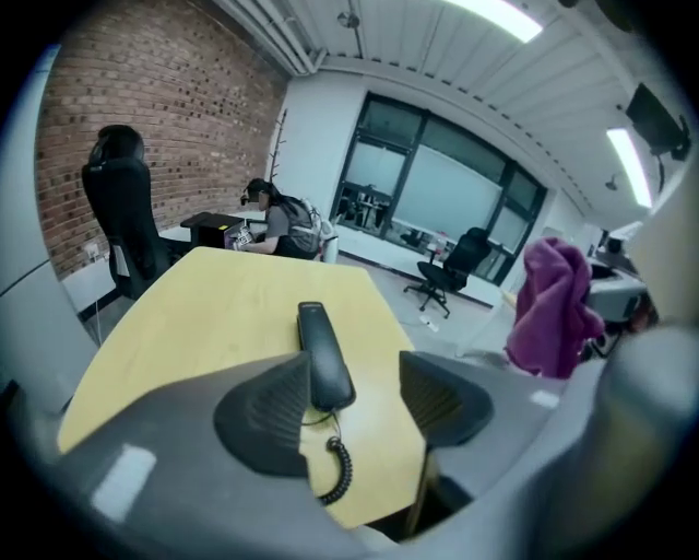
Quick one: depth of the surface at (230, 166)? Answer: About 1.44 m
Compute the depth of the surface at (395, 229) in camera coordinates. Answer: About 2.54 m
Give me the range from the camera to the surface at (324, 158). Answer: About 1.96 m
